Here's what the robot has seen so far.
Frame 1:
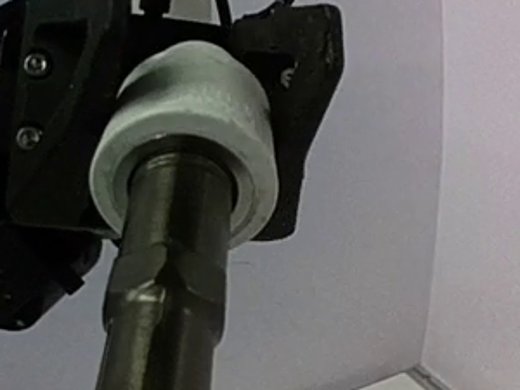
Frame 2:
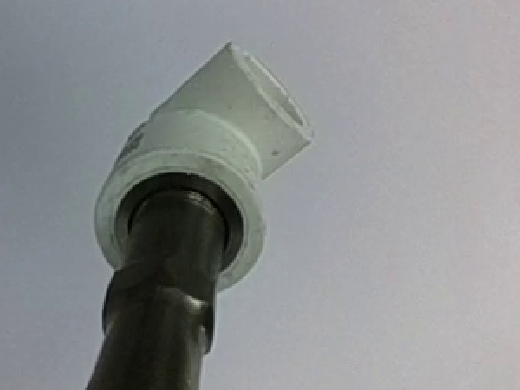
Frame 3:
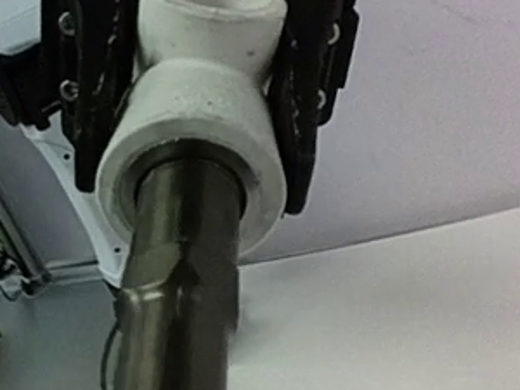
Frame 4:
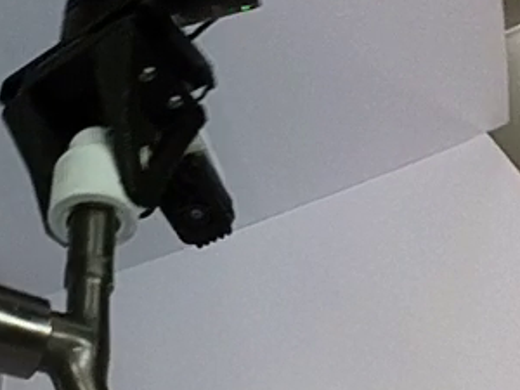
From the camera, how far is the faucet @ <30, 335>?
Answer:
~17.6 centimeters.
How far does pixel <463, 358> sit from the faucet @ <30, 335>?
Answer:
~70.1 centimeters.
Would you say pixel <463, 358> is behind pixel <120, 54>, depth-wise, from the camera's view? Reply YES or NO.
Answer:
YES.
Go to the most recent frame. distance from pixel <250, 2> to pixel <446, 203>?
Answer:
~69.1 centimeters.
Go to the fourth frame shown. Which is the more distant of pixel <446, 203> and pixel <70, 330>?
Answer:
Pixel <446, 203>.
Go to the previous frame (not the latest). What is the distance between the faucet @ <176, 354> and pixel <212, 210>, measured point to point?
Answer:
~3.1 centimeters.
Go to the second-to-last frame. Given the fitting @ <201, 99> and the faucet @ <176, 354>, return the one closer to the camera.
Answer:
The faucet.
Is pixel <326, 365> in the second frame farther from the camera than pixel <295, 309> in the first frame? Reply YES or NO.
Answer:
NO.
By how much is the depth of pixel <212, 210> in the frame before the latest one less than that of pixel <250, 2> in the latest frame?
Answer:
24.4 centimeters.
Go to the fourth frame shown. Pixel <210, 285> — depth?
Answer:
~96.8 centimeters.
